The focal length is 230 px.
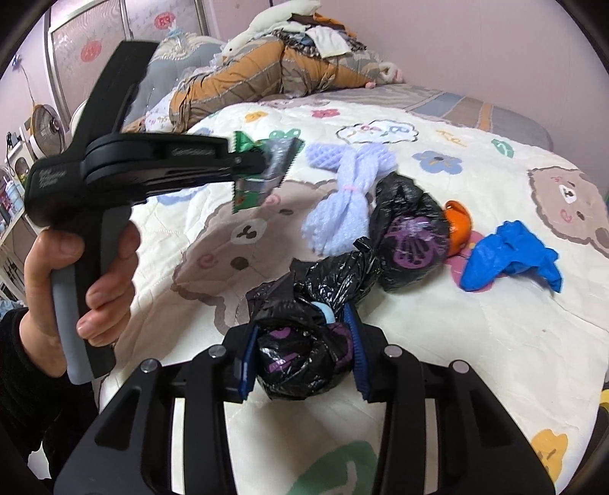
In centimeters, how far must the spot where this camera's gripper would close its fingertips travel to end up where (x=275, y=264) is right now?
8.4

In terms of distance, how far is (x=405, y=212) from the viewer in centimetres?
15.7

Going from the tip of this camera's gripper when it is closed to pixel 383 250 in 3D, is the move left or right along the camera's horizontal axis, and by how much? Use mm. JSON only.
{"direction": "right", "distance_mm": 56}

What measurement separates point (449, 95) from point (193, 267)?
59.80 inches

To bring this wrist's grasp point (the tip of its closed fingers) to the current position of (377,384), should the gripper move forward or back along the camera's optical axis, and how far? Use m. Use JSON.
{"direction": "back", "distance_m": 0.068}

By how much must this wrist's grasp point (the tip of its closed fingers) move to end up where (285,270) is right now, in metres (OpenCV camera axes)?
(-0.018, -0.017, 0.070)

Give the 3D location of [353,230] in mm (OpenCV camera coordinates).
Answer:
(39, -14, 189)

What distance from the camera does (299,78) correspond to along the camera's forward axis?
0.972 meters

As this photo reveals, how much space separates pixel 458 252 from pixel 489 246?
1.60 inches

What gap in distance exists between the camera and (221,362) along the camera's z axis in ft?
0.230

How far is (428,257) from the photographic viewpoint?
146 millimetres

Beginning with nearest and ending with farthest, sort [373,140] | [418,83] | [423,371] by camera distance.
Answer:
[423,371] < [373,140] < [418,83]

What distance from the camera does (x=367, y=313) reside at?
0.539 feet

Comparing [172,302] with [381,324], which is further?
[172,302]

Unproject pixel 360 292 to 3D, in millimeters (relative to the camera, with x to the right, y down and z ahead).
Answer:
(30, 25, 126)

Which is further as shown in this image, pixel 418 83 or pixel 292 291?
pixel 418 83

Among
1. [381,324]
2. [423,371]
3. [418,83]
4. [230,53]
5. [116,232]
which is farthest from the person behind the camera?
[418,83]

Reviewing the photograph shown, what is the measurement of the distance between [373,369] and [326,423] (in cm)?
7.7

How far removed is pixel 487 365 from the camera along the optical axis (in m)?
0.111

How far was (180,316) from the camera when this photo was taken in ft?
0.544

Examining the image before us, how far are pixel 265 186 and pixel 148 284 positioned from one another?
16.2 cm

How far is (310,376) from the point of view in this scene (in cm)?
7.8

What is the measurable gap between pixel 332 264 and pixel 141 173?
114 mm

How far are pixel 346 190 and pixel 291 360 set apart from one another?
18.0 cm

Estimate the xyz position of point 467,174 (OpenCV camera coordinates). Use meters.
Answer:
(0.218, -0.097, 0.248)

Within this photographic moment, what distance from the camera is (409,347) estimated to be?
13.8cm

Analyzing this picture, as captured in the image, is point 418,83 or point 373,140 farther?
point 418,83
